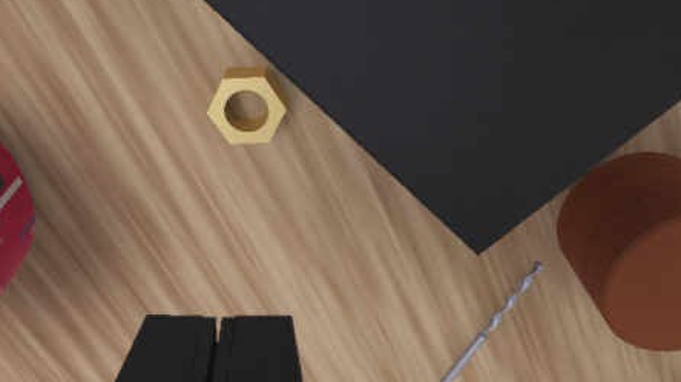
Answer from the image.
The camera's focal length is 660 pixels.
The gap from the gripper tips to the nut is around 104mm.
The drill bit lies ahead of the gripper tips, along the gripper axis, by 105mm.
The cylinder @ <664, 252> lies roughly 132mm from the fingertips.
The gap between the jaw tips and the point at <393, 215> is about 124mm.
